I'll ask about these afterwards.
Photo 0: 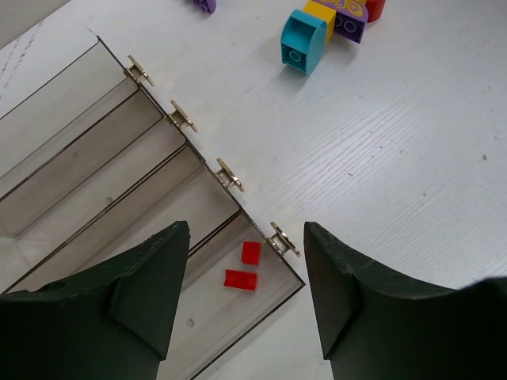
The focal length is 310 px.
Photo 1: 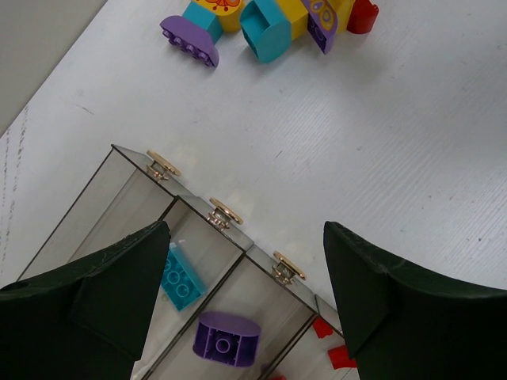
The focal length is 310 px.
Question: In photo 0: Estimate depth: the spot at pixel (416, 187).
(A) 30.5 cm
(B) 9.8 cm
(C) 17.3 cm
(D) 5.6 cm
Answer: A

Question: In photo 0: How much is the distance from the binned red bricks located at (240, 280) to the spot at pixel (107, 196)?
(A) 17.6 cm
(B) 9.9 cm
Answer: A

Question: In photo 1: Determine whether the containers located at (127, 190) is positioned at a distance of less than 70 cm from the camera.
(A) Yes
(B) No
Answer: A

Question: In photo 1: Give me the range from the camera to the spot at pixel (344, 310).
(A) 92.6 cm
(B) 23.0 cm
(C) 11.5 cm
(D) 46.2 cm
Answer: C

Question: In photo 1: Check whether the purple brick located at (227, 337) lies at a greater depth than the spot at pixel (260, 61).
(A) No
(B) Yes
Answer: A

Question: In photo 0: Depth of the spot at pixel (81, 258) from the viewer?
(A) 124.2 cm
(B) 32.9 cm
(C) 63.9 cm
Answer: B

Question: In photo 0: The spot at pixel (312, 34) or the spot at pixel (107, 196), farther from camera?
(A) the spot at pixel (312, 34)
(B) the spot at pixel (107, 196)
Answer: B

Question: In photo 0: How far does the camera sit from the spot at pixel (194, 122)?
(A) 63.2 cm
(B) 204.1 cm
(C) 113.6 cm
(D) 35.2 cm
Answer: D

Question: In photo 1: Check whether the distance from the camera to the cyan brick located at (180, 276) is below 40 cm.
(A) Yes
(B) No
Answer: A

